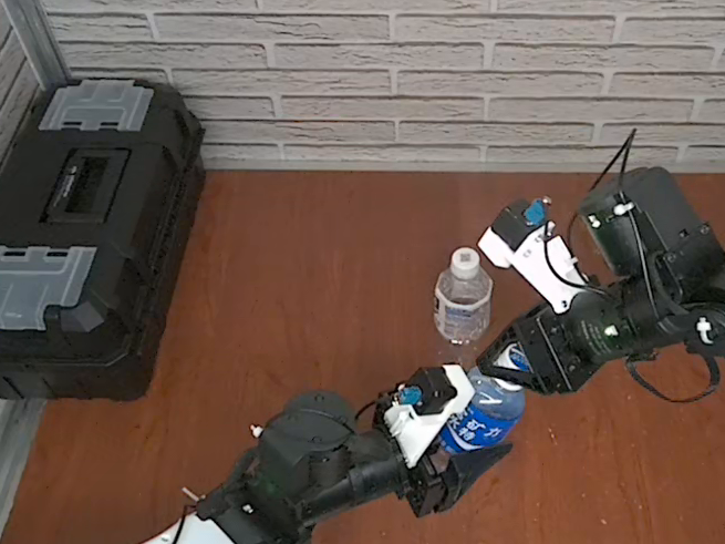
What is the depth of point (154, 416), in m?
0.970
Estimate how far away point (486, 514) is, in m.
0.898
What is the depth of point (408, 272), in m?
1.105
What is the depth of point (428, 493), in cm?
67.4
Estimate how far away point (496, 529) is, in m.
0.887
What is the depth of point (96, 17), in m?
1.066
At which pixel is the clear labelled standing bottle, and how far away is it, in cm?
(464, 301), 87.1 cm
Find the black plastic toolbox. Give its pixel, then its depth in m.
(63, 283), 0.870 m
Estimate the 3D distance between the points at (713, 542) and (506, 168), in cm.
61.0
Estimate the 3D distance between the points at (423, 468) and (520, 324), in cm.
15.5
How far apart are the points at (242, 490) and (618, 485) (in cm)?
45.4
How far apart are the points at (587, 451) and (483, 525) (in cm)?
15.3
